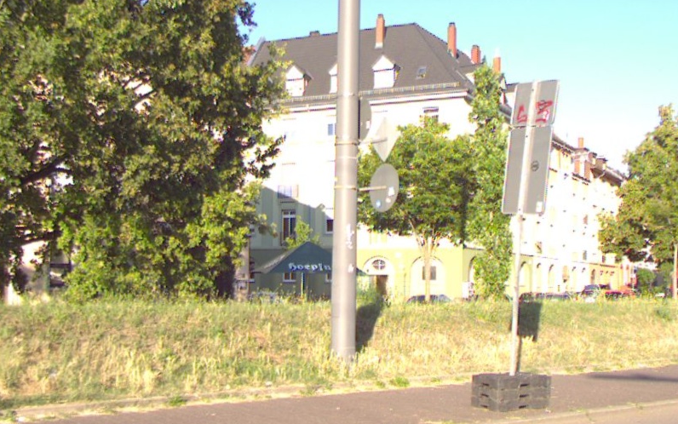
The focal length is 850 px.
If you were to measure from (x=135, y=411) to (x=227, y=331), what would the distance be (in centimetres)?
308

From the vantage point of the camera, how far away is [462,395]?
964 centimetres

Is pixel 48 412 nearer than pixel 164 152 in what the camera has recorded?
Yes

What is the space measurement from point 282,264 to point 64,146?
13.5 meters

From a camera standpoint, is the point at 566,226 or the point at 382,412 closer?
the point at 382,412

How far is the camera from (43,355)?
350 inches

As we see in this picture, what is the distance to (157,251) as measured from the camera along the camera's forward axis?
18.6 meters

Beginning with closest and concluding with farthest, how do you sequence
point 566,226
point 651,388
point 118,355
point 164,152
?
point 118,355
point 651,388
point 164,152
point 566,226

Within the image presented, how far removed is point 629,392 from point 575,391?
0.66 m

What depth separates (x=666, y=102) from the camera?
56.4 metres

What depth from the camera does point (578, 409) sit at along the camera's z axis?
9046mm

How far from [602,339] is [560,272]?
202ft

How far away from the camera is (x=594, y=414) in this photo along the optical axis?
9.14 meters

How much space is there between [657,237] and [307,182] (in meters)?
23.1

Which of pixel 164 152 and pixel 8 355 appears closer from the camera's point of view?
pixel 8 355

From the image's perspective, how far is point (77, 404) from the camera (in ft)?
26.2

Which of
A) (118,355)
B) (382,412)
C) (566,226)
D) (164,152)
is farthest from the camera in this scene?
(566,226)

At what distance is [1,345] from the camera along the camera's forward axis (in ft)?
28.5

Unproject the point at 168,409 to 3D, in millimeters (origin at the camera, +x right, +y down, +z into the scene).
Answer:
(-1700, 1876, 8162)

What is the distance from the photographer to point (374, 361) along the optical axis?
36.6 ft

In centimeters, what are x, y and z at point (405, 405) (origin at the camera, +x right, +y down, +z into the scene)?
(68, 194, 877)

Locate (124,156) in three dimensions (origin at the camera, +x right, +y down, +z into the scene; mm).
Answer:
(-4170, -1033, 16203)

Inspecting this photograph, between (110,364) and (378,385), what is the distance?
329 cm
